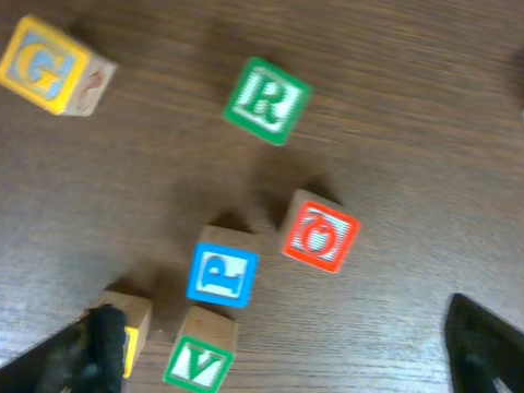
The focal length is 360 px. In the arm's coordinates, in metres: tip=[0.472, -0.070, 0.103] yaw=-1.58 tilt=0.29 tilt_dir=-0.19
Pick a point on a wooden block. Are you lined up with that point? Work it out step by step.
Wooden block: at (320, 229)
Going straight down, the gripper lands at: (261, 223)
Error right in the picture ≈ 0.028 m
Error up in the picture ≈ 0.004 m
Picture right, in the arm's axes = (cos(yaw), sin(yaw)) = (cos(-1.58), sin(-1.58)) = (-0.009, -1.000)
Picture up, in the arm's axes = (-sin(yaw), cos(yaw)) = (1.000, -0.009)
Move = error right × picture right + error up × picture up = 0.028 × (-0.009, -1.000) + 0.004 × (1.000, -0.009) = (0.004, -0.028) m
Target = tip + move = (0.472, -0.070) + (0.004, -0.028) = (0.476, -0.098) m
Length of the move = √(0.004² + (-0.028)²) = 0.028 m
Lined up (within 0.02 m)? 0.028 ≥ 0.02, so no
